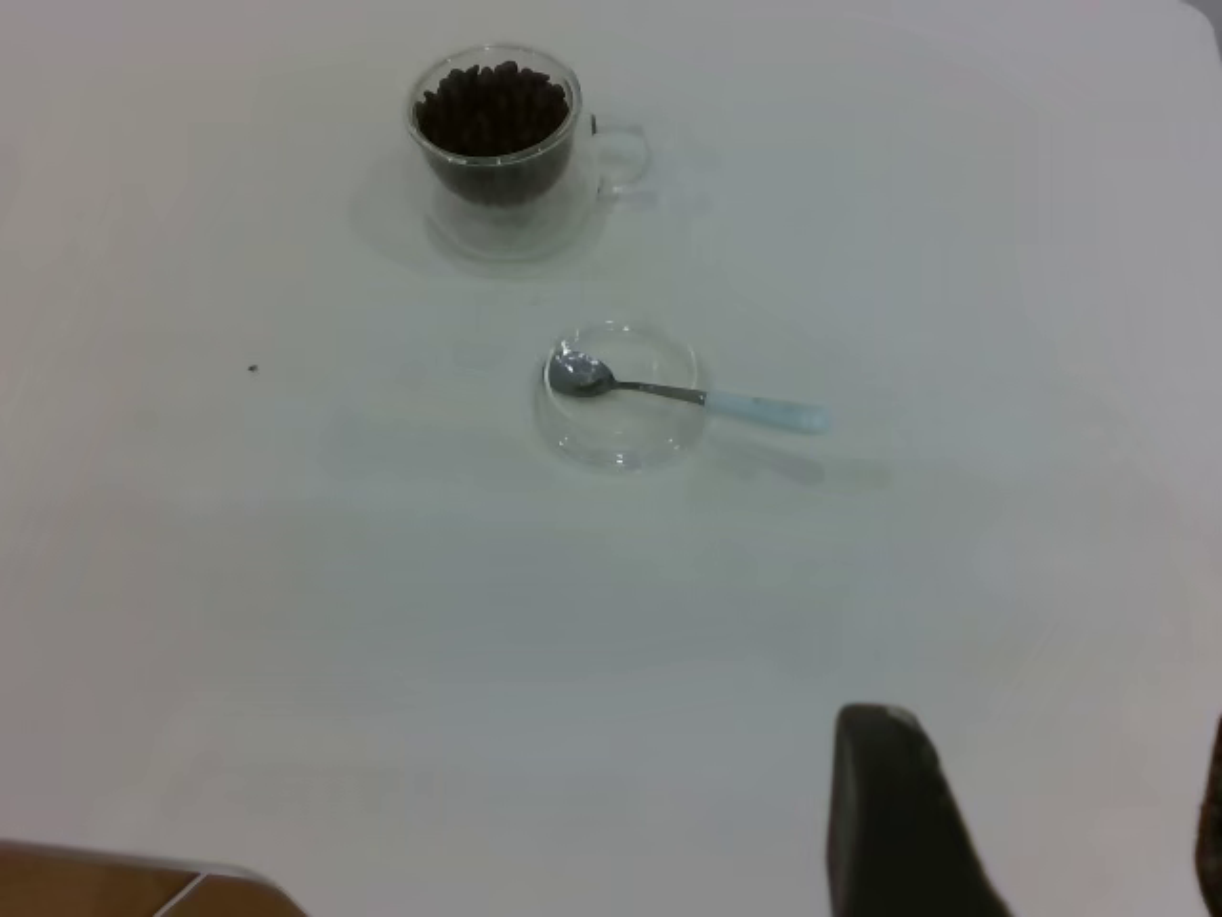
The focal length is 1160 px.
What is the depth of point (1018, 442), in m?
0.546
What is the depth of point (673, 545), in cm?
52.4
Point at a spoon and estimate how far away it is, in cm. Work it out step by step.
Pixel: (575, 373)
Opposite edges: (548, 367), (823, 431)
Size in pixels = √((823 - 548)² + (431 - 367)²) = 282 px
Actual size ≈ 13.7 cm
Depth = focal length · actual size / size in pixels = 1160 · 13.7 / 282 = 56.4 cm
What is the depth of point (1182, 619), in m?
0.497
